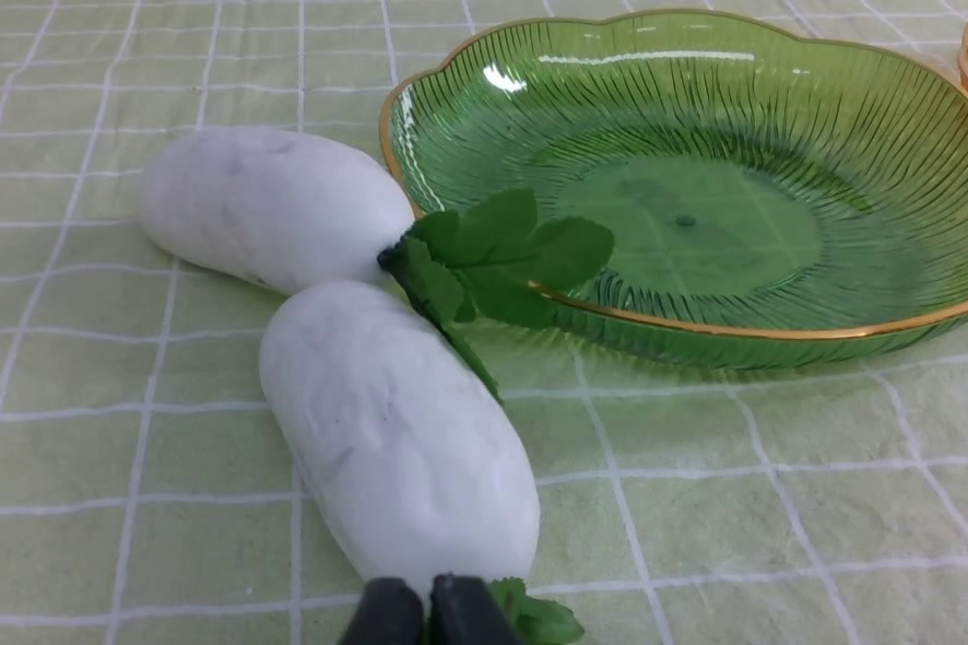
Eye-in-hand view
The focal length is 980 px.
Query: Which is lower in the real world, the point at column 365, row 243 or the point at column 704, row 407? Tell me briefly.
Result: The point at column 704, row 407 is lower.
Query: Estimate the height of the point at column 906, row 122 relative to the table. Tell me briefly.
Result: It's 1 inch up.
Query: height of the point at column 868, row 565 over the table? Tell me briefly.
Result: It's 0 inches up.
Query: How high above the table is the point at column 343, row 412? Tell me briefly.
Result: Its height is 2 inches.
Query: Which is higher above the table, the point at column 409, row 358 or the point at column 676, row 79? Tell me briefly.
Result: The point at column 409, row 358 is higher.
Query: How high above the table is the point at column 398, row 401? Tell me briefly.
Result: It's 2 inches up.
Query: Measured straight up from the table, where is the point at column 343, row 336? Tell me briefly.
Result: It's 2 inches up.
